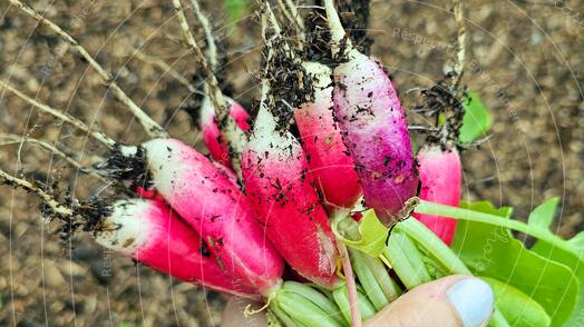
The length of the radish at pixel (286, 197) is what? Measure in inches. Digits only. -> 2.6
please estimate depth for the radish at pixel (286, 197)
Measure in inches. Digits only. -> 16.4
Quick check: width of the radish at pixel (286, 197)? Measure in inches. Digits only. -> 0.8
